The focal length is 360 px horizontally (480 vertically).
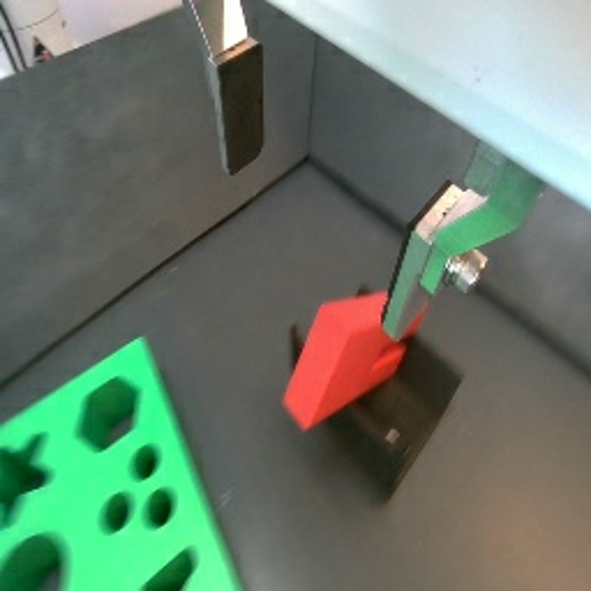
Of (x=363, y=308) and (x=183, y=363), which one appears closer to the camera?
(x=363, y=308)

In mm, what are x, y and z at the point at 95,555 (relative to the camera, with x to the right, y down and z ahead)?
(-135, 136, 251)

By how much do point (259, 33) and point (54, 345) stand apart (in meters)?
0.411

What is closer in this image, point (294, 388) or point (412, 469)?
point (294, 388)

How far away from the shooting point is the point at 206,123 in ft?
1.579

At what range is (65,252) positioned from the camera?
405 millimetres

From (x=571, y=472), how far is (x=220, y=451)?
31.4cm

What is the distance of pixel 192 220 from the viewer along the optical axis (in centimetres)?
47.3

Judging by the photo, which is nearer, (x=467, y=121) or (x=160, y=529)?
(x=467, y=121)

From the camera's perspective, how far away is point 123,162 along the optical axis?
0.433 meters

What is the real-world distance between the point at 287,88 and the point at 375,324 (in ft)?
1.266

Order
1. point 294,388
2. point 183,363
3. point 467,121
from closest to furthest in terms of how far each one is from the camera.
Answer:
1. point 467,121
2. point 294,388
3. point 183,363

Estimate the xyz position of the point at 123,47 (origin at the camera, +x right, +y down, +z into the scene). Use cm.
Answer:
(-20.0, -22.8, 43.3)

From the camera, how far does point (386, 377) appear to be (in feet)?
1.142

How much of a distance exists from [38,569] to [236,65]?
0.319 m

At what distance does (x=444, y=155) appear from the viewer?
449mm

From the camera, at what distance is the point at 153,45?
44.9 centimetres

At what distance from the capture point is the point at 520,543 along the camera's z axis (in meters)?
0.290

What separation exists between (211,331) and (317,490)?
0.175 meters

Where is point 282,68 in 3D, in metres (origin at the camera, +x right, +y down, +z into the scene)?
(-0.009, -0.257, 0.537)

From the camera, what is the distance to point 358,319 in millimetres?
238

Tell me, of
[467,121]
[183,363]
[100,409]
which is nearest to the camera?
[467,121]

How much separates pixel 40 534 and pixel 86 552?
0.040 metres
